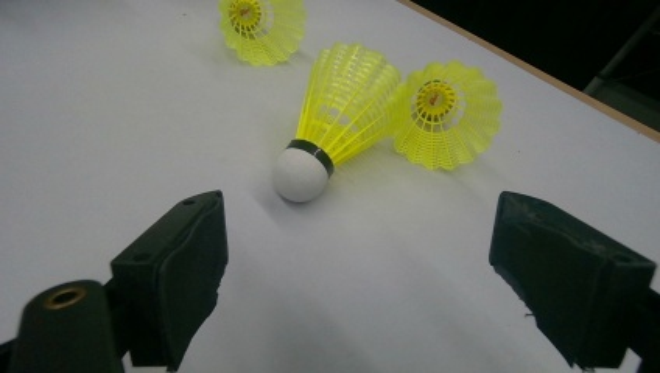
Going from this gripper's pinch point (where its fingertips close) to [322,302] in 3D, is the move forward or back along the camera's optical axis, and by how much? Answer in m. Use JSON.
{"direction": "forward", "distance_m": 0.025}

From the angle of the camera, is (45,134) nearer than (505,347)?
No

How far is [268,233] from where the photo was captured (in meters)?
0.154

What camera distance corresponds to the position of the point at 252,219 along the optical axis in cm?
15.7

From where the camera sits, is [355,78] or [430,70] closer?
[355,78]

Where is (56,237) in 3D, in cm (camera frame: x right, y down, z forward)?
(-10.7, 1.9, 13.1)

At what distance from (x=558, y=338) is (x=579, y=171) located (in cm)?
23.0

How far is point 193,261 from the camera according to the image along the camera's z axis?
7.3cm

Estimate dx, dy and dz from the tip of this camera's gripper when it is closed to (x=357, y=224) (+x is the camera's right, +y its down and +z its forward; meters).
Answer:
(0.005, 0.010, 0.057)

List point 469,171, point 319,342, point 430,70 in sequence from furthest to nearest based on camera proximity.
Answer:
point 469,171
point 430,70
point 319,342

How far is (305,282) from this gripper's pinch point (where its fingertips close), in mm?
47

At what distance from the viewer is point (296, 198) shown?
161 millimetres

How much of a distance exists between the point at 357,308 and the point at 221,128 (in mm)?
127

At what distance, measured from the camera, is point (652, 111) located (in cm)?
126.0

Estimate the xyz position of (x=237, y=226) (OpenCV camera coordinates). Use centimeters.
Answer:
(-4.1, 1.7, 15.3)

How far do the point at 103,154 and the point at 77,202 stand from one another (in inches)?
1.23

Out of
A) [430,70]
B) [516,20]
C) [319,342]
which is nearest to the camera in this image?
[319,342]

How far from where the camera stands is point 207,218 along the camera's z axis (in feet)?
0.264

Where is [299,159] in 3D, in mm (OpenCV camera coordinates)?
(-13, -13, 154)

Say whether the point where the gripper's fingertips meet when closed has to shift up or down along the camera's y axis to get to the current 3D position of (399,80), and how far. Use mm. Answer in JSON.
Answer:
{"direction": "up", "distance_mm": 64}

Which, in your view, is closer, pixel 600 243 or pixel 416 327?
pixel 600 243

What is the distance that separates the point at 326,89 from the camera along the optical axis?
173 millimetres

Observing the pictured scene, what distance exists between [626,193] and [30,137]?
0.372m

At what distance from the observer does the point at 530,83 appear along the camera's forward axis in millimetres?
353

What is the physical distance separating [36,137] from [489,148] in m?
0.273

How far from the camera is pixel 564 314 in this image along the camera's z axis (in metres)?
0.071

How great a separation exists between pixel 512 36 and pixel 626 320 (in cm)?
162.4
